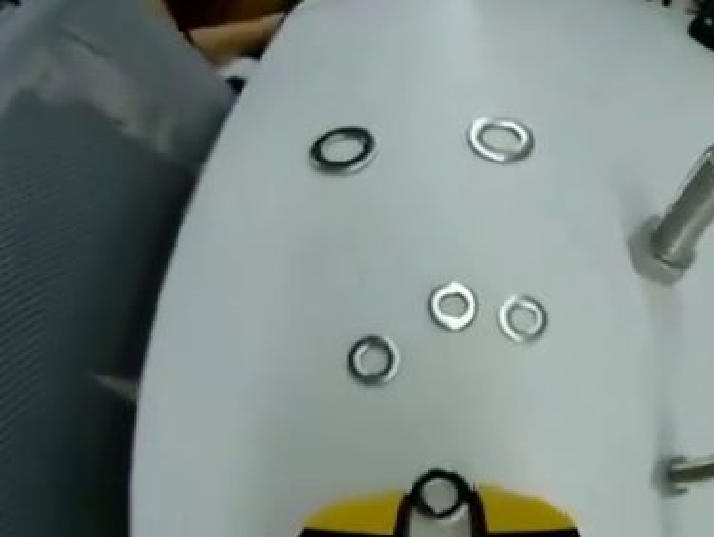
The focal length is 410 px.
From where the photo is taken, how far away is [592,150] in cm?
19.0

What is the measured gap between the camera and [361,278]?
0.17 metres

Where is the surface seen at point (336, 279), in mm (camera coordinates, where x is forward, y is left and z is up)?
(171, 9, -5)

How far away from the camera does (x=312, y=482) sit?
5.10 inches

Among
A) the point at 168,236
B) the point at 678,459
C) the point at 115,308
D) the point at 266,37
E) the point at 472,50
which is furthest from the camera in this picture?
the point at 266,37

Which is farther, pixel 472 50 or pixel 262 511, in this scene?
pixel 472 50

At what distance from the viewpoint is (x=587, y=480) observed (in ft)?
0.36

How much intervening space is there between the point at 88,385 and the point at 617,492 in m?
0.24

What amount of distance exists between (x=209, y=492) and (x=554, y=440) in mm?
132

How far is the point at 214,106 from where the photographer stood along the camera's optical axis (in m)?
0.26

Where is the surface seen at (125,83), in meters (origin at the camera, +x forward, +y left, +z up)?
(0.202, 0.147, 0.116)

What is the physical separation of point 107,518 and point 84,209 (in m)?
0.15

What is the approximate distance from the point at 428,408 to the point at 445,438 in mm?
13

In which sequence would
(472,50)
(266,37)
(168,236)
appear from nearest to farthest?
(168,236) < (472,50) < (266,37)

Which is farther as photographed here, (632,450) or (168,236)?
(168,236)

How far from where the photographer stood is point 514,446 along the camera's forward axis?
0.404 ft

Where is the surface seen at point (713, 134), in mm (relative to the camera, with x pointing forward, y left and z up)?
(190, -239, 105)

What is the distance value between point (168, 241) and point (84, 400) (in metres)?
0.11

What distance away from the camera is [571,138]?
0.645 ft

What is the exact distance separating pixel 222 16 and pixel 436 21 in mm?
511

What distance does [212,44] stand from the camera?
545 millimetres

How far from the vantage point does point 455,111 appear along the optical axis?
21.9 cm

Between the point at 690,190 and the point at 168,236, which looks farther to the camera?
the point at 168,236
